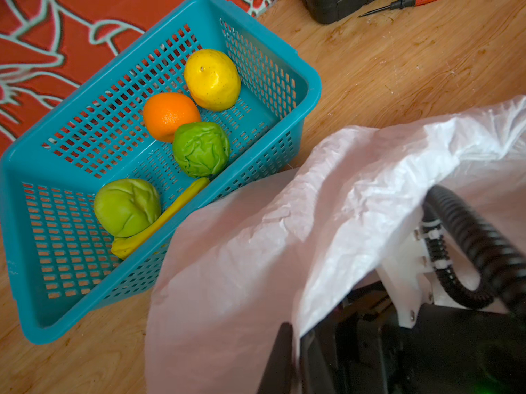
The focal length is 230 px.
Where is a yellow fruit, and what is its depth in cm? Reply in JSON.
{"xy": [210, 71], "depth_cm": 31.6}
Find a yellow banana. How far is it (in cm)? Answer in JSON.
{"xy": [124, 245], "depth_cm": 30.3}
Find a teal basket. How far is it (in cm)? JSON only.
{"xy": [89, 145], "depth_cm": 34.7}
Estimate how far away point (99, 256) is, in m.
0.302
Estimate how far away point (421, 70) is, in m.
0.326
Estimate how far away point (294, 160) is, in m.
0.325
